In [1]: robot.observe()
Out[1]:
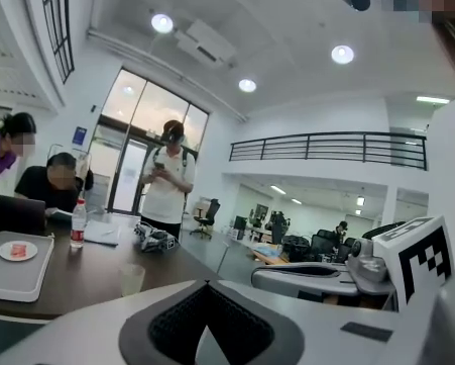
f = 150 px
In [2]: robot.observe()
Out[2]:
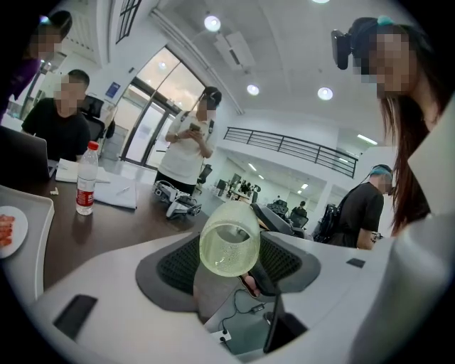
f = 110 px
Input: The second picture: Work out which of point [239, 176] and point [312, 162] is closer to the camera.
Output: point [312, 162]
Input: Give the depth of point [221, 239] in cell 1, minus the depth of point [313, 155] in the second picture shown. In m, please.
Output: 1.25
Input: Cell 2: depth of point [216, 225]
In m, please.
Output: 0.09
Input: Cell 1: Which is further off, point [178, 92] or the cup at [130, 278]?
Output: point [178, 92]
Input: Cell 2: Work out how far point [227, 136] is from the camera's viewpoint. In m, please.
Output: 5.44
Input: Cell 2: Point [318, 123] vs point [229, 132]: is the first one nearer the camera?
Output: Yes.
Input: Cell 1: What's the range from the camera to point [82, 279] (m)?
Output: 0.30
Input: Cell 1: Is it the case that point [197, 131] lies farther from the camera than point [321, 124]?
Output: Yes.
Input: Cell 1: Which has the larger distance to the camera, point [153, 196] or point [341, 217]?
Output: point [341, 217]
